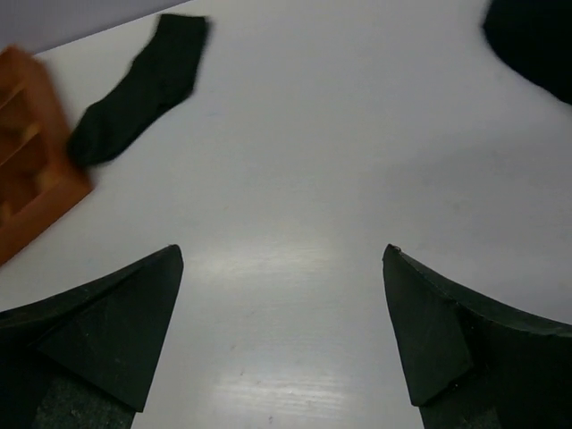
### Farther one, the spot at [35, 397] or the spot at [432, 334]?
spot at [432, 334]

### What is the depth value of the spot at [19, 179] in inches?
20.1

### Checking: how far is the spot at [37, 405] from my camera right now in inches?
2.7

### From the camera, how far is the spot at [94, 313] in inches?
3.4

